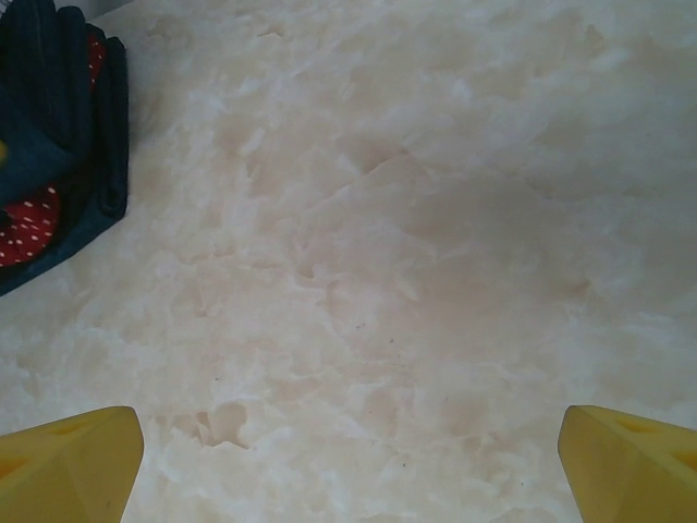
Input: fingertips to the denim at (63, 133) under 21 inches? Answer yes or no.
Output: yes
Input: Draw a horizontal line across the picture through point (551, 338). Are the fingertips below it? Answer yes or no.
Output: yes
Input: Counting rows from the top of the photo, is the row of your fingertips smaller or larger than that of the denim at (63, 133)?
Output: larger
